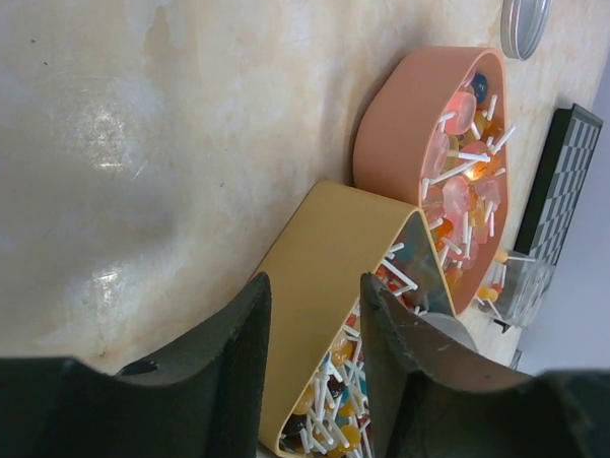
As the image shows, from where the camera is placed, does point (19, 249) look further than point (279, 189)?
No

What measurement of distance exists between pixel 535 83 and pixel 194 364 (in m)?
0.483

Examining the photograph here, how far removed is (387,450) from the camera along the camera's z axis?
0.304ft

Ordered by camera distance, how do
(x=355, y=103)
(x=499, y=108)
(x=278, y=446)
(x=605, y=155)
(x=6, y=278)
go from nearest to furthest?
(x=6, y=278)
(x=278, y=446)
(x=355, y=103)
(x=499, y=108)
(x=605, y=155)

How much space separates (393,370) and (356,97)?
0.160 meters

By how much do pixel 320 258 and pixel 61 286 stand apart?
0.095m

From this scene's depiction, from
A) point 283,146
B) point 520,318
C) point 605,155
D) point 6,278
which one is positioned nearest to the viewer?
point 6,278

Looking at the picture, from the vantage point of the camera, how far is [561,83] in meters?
0.532

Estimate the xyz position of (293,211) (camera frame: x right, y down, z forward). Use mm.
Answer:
(-5, -8, 205)

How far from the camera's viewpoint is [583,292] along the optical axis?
0.844 m

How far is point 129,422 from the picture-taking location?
0.147ft

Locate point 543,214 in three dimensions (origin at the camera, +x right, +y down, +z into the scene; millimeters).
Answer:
(321, -19, 579)

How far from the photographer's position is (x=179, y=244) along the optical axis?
16.0 centimetres

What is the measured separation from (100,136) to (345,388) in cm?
18.1

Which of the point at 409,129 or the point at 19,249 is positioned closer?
the point at 19,249

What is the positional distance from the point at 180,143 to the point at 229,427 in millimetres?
98

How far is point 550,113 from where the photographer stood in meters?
0.529

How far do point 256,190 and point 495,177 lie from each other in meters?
0.194

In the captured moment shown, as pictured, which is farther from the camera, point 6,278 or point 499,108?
point 499,108

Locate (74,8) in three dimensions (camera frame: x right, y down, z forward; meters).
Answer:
(-0.059, -0.056, 0.112)

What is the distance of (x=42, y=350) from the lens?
0.132 meters

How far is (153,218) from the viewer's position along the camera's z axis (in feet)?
0.488

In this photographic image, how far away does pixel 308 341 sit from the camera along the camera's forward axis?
0.166 m
